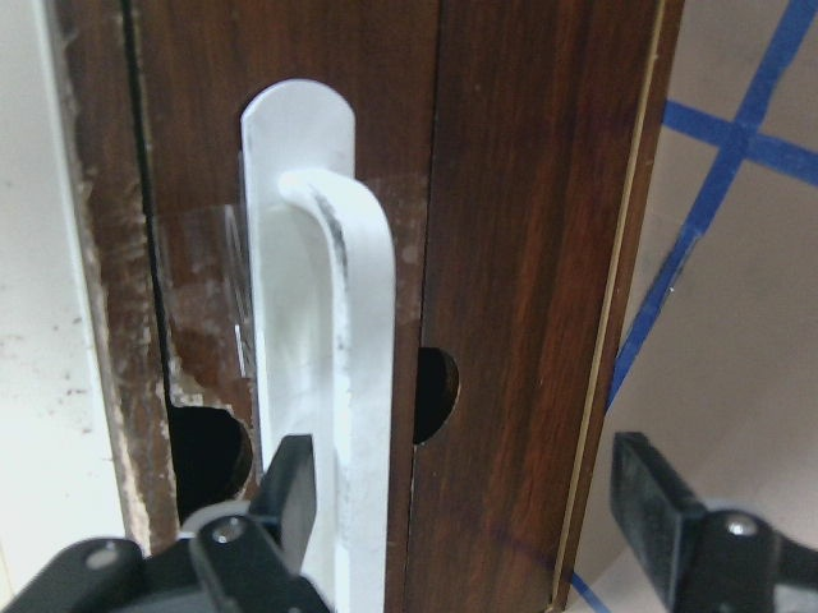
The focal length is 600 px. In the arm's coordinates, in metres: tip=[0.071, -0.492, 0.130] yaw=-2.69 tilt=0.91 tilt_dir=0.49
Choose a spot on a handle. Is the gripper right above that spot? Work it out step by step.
Handle: at (320, 319)
Going straight down, the gripper lands at: (717, 351)
Gap right in the image ≈ -0.030 m
Gap up in the image ≈ 0.034 m
Image right, in the arm's axes = (cos(yaw), sin(yaw)) = (cos(-2.69), sin(-2.69)) = (-0.900, -0.436)
Image up, in the arm's axes = (-sin(yaw), cos(yaw)) = (0.436, -0.900)
Move = gap right * image right + gap up * image up = -0.030 * (-0.900, -0.436) + 0.034 * (0.436, -0.900) = (0.042, -0.018) m
Target = tip + move = (0.071, -0.492) + (0.042, -0.018) = (0.113, -0.510) m
Length of the move = sqrt(0.042^2 + (-0.018)^2) = 0.046 m
Lined up (within 0.02 m)? 0.046 >= 0.02, so no
